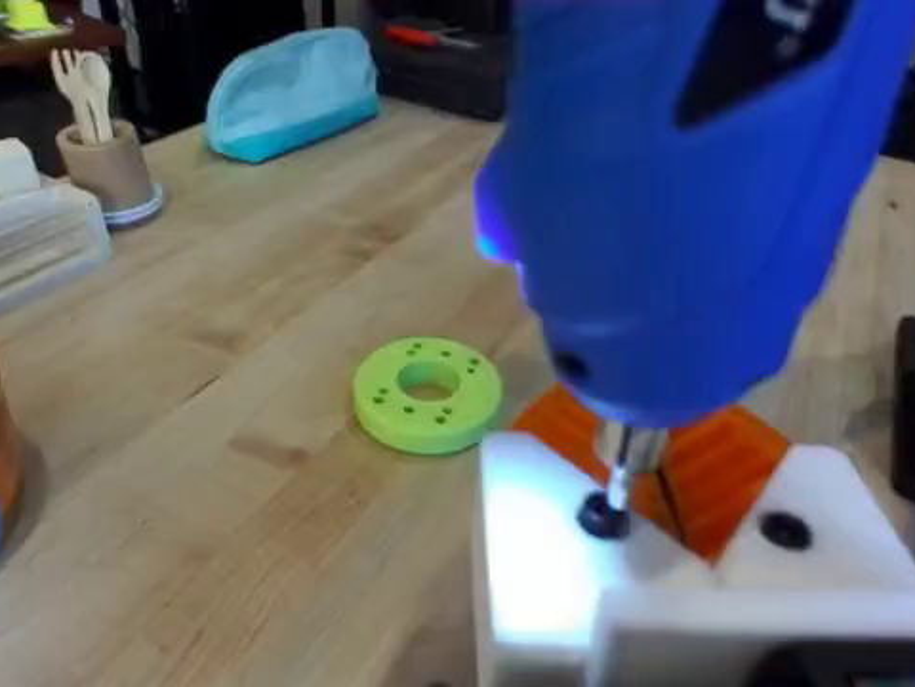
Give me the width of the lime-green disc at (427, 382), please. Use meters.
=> I'd put it at 0.087 m.
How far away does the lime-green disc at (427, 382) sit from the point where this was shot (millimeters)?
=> 431 mm or so.
